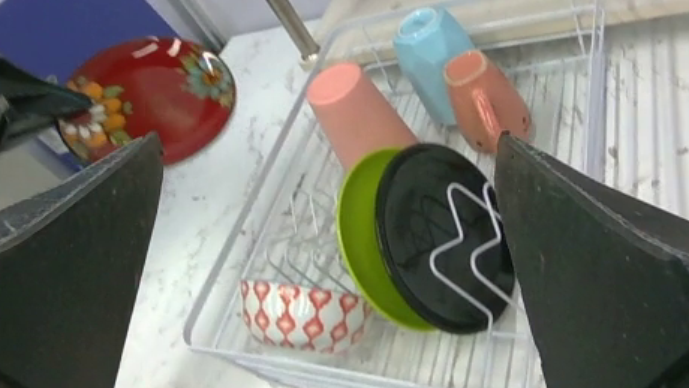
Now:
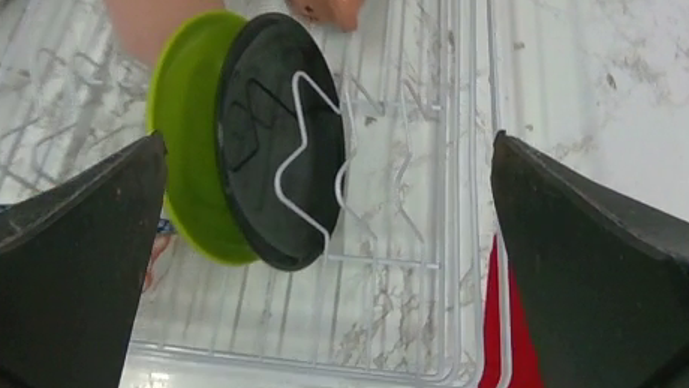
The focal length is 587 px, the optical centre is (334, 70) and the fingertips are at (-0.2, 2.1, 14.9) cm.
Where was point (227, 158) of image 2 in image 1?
[391, 245]
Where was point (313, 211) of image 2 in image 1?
[472, 291]
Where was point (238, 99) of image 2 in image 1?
[417, 209]
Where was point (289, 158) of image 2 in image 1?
[444, 246]
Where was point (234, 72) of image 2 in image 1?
[393, 183]
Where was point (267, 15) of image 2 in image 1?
[421, 145]
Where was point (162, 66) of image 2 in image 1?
[346, 187]
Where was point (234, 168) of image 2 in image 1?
[407, 257]
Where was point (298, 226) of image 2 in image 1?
[459, 301]
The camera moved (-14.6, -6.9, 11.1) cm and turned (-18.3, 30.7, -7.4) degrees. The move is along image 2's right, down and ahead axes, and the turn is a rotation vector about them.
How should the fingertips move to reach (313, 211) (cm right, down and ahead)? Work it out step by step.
In image 1: (472, 291)
Lens distortion: small
Corrected for the turn = (472, 291) rotated by (18.3, -30.7, 7.4) degrees = (132, 88)
Parallax in x = 132 - 313 = -181 px
Pixels from centre = 132 - 334 = -202 px
Depth = (focal length · move right - pixels from centre · move ahead) / parallax = (587 · (-14.6) - (-202) · 11.1) / (-181) = (-8570.2 - (-2242.2)) / (-181) = -6328 / (-181) = 35.0 cm
Right of the camera = (x - centre x) · depth / focal length = (313 - 334) · 35.0 / 587 = -1.3 cm
Down from the camera = (y - centre y) · depth / focal length = (211 - 70) · 35.0 / 587 = 8.4 cm
From the fingertips = (right, down, depth) - fingertips = (-1.3, 8.4, 35.0) - (-0.2, 2.1, 14.9) = (-1.1, 6.3, 20.1) cm
Would closing now pinch that exact spot? no
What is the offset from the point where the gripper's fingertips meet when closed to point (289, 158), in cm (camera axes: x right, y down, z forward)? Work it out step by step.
In image 1: (444, 246)
Lens distortion: small
Corrected for the turn = (444, 246) rotated by (18.3, -30.7, 7.4) degrees = (108, 45)
Parallax in x = 108 - 289 = -181 px
Pixels from centre = 108 - 334 = -226 px
Depth = (focal length · move right - pixels from centre · move ahead) / parallax = (587 · (-14.6) - (-226) · 11.1) / (-181) = (-8570.2 - (-2508.6)) / (-181) = -6061.6 / (-181) = 33.5 cm
Right of the camera = (x - centre x) · depth / focal length = (289 - 334) · 33.5 / 587 = -2.6 cm
Down from the camera = (y - centre y) · depth / focal length = (158 - 70) · 33.5 / 587 = 5.0 cm
From the fingertips = (right, down, depth) - fingertips = (-2.6, 5.0, 33.5) - (-0.2, 2.1, 14.9) = (-2.4, 2.9, 18.6) cm
Would closing now pinch that exact spot? no
